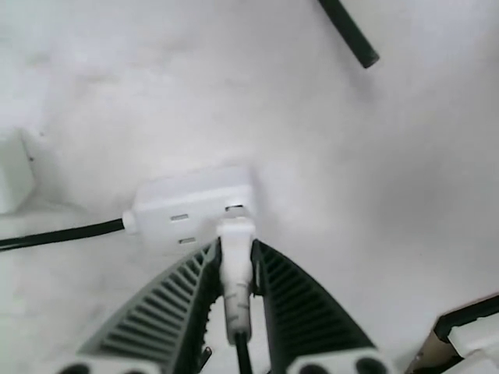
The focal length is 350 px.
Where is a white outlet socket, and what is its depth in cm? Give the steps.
Position in the image: (175, 213)
Edges: (124, 224), (254, 200)
Size in the image = √((254 - 124)² + (224 - 200)²) = 132 px
True size ≈ 5.6 cm
Depth = focal length × true size / size in the image = 350 × 5.6 / 132 = 14.8 cm
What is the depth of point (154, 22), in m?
0.12
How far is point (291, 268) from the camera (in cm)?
11.4
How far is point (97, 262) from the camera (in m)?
0.17
